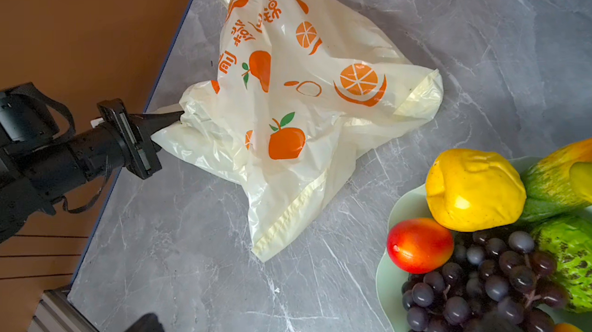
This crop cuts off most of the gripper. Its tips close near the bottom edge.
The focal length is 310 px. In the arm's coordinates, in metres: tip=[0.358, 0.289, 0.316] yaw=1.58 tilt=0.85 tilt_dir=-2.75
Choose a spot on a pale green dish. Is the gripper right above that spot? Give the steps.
Pale green dish: pixel (387, 281)
Spot straight below the gripper: (416, 278)
Gap right in the image ≈ -0.031 m
Gap up in the image ≈ -0.004 m
Image right, in the arm's axes = (cos(yaw), sin(yaw)) = (cos(1.58), sin(1.58)) = (-0.009, 1.000)
Image up, in the arm's axes = (-sin(yaw), cos(yaw)) = (-1.000, -0.009)
Move = gap right × image right + gap up × image up = -0.031 × (-0.009, 1.000) + (-0.004) × (-1.000, -0.009) = (0.004, -0.031) m
New position = tip + move = (0.358, 0.289) + (0.004, -0.031) = (0.362, 0.258) m
Length of the move = √(0.004² + (-0.031)²) = 0.031 m
Lined up (within 0.02 m)? 0.031 ≥ 0.02, so no
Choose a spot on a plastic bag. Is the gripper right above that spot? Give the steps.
Plastic bag: pixel (300, 84)
Spot straight below the gripper: (416, 278)
Gap right in the image ≈ -0.111 m
Gap up in the image ≈ 0.201 m
Image right, in the arm's axes = (cos(yaw), sin(yaw)) = (cos(1.58), sin(1.58)) = (-0.009, 1.000)
Image up, in the arm's axes = (-sin(yaw), cos(yaw)) = (-1.000, -0.009)
Move = gap right × image right + gap up × image up = -0.111 × (-0.009, 1.000) + 0.201 × (-1.000, -0.009) = (-0.200, -0.113) m
New position = tip + move = (0.358, 0.289) + (-0.200, -0.113) = (0.158, 0.176) m
Length of the move = √((-0.200)² + (-0.113)²) = 0.230 m
Lined up (within 0.02 m)? 0.230 ≥ 0.02, so no
